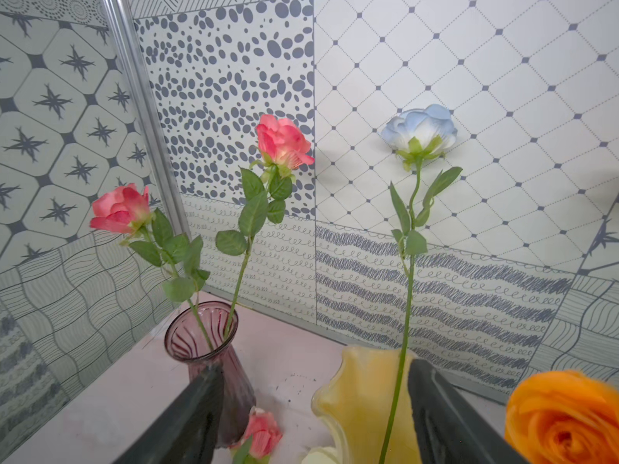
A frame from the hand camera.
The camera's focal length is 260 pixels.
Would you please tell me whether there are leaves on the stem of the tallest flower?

Yes, there are green leaves on its stem.

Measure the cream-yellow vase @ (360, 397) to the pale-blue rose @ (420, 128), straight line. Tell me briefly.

Looks like 12.6 inches.

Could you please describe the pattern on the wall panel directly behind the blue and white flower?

It has a diagonal lattice of thin, dark dashed lines with small dark marks where they cross, on a pale background.

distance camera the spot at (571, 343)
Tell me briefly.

I'd say 16.4 inches.

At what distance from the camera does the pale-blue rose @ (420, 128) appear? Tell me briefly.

Looks like 12.6 inches.

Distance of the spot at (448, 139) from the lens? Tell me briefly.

Depth: 13.1 inches.

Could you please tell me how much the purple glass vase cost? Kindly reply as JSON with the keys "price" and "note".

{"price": null, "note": "The price of the vase can't be told from the photo."}

